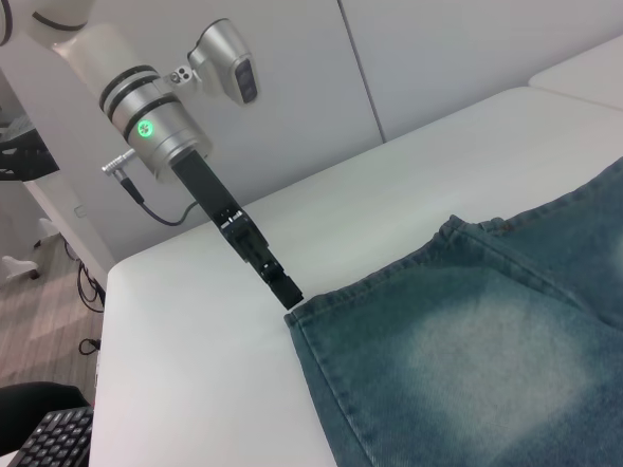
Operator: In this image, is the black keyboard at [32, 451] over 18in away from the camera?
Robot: yes
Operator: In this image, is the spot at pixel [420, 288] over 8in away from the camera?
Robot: yes
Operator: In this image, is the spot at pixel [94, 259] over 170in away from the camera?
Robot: no
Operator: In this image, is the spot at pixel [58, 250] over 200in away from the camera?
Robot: no
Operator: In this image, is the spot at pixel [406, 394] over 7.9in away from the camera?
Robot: yes
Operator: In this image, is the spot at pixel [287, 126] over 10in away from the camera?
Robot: yes
